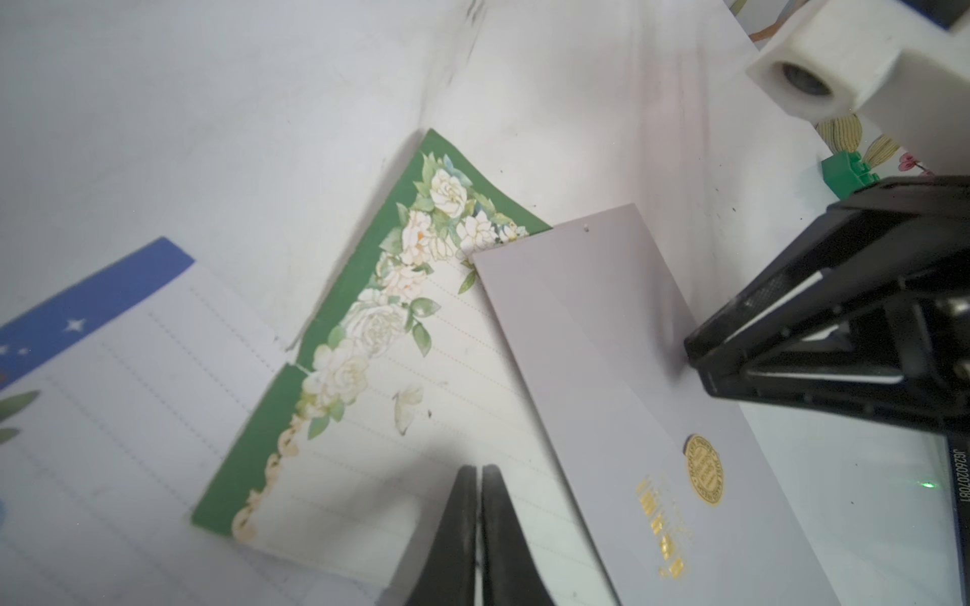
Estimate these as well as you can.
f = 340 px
Q: If someone named the wrong side of the green block seen at (848, 175) for the envelope seen at (603, 341) from the camera's view, which side would a correction say: left or right? Return JSON.
A: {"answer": "left"}
Q: If someone viewed this photo upside down, would the green block seen at (848, 175) look higher than the envelope seen at (603, 341) to them? Return JSON.
A: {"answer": "no"}
Q: To drag a selection box from the center of the envelope seen at (603, 341) to the center of the green block seen at (848, 175) in top-origin pixel coordinates, would the y displacement be positive or negative? Return JSON.
A: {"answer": "negative"}
Q: Turn this photo upside down. Is the green block seen at (848, 175) then to the right or left of the gripper? Return JSON.
A: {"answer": "left"}
